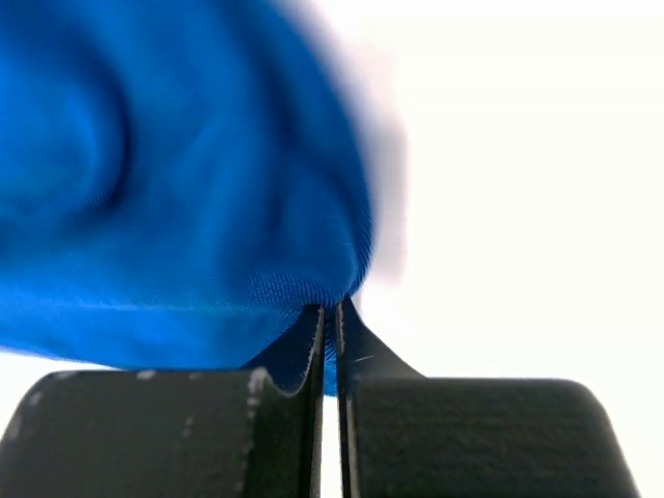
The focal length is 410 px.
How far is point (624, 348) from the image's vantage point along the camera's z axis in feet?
0.56

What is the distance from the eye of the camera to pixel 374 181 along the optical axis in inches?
6.43

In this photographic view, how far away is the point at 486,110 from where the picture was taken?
0.15 m

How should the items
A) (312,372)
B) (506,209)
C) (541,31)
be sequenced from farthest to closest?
1. (506,209)
2. (541,31)
3. (312,372)

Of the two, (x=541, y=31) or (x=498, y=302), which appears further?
(x=498, y=302)

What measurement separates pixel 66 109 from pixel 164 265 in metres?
0.07

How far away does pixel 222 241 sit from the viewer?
16.3 centimetres

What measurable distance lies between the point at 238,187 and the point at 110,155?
5.3cm

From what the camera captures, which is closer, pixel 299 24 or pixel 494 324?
pixel 299 24

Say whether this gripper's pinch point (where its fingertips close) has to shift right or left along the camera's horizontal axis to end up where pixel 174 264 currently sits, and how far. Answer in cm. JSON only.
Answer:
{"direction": "left", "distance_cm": 6.6}

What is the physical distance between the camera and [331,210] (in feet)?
0.51

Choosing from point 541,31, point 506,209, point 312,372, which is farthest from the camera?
point 506,209

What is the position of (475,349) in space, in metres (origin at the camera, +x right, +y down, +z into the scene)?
(0.061, 0.042, 0.182)

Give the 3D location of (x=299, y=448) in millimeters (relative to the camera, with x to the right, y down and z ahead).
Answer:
(-5, 28, 60)

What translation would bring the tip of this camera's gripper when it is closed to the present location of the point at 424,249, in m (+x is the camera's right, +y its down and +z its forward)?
(0.038, -0.019, 0.022)

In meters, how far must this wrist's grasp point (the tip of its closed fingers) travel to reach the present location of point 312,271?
0.01

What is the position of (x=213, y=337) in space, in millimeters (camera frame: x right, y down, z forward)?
(-55, 37, 184)

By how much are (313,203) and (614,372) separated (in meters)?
0.14

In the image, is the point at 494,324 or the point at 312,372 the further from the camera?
the point at 494,324

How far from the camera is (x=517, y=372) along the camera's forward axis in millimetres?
183

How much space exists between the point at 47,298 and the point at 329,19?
171 millimetres

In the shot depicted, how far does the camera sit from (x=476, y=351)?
183 mm

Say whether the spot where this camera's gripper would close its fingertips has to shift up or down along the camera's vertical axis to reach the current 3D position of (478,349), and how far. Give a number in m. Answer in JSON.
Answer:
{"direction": "down", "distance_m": 0.025}

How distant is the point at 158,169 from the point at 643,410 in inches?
8.93

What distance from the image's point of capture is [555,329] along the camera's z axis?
17.3cm

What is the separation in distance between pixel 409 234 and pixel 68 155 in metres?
0.14

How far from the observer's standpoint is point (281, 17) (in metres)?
0.14
